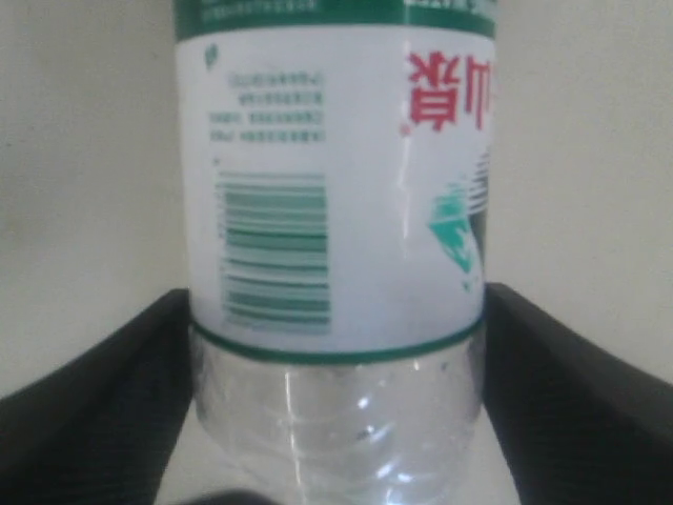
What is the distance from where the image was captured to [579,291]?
0.501ft

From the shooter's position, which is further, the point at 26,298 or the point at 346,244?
the point at 26,298

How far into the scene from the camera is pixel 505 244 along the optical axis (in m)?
0.151

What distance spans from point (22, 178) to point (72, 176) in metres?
0.015

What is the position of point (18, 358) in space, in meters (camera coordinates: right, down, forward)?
(-0.099, 0.040, 0.163)

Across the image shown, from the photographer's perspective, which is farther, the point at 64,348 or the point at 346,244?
the point at 64,348

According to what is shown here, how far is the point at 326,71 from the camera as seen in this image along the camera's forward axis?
8.1 cm

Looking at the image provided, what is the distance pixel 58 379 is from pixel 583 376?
0.085 meters

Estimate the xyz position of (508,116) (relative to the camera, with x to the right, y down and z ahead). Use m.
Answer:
(0.049, -0.032, 0.146)

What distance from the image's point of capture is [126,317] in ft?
0.523

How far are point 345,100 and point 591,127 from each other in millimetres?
94

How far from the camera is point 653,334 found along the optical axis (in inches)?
6.05

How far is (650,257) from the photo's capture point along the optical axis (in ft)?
0.492

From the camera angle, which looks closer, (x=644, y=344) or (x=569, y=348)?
(x=569, y=348)

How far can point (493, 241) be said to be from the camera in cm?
15.1

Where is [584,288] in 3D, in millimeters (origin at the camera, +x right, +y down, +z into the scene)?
(73, 17, 152)

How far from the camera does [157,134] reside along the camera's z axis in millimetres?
150

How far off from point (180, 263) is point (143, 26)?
2.67 inches

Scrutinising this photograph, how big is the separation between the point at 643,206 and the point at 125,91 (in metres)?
0.150

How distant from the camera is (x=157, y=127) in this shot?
0.150 m

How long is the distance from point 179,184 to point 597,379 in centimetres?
11.7
